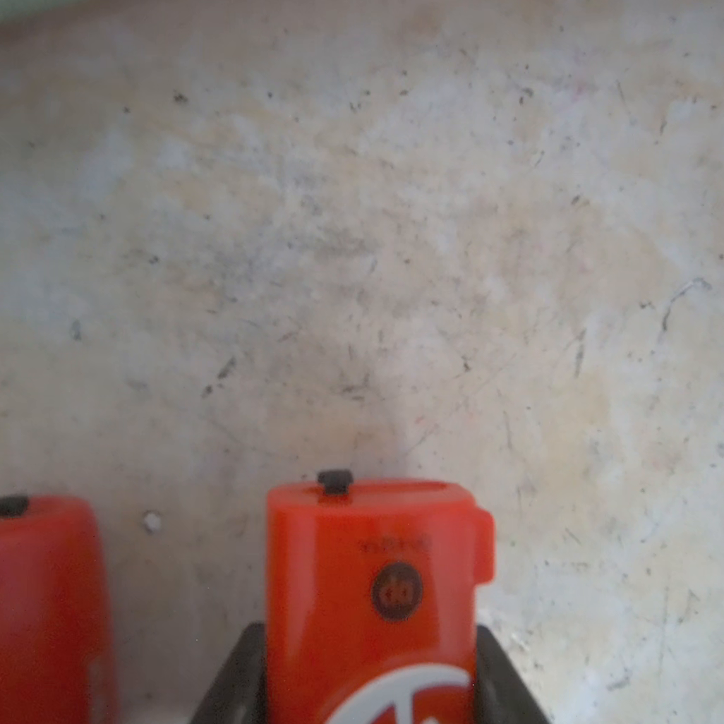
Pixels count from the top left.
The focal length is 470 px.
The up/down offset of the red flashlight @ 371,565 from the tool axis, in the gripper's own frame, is 36 millimeters up.
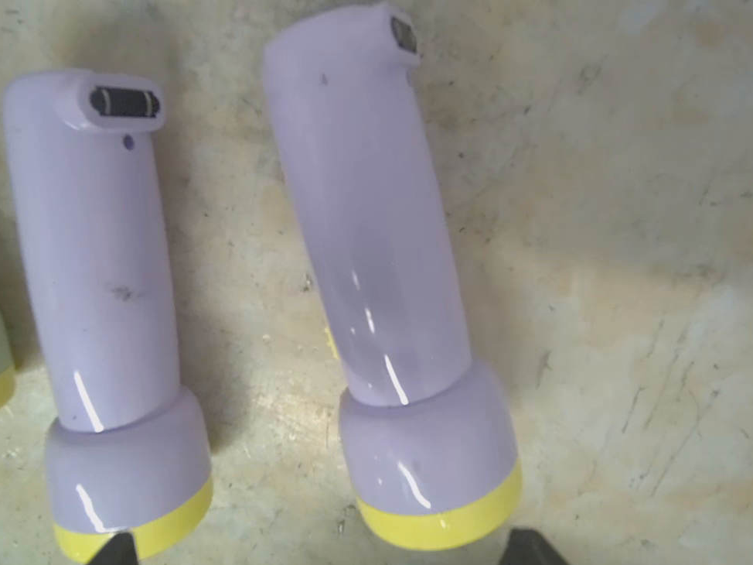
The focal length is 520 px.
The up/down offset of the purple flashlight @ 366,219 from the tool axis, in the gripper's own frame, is 39 millimeters up.
